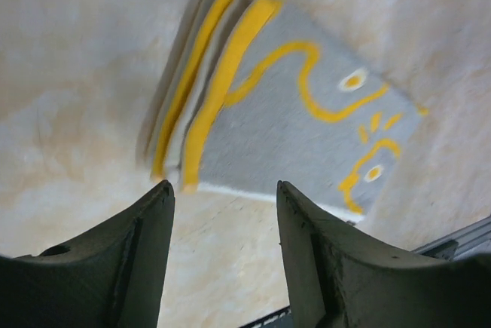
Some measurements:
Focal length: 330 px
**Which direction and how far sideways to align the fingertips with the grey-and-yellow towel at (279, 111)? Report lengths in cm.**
3.6 cm right.

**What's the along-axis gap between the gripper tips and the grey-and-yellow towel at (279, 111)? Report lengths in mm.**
72 mm.

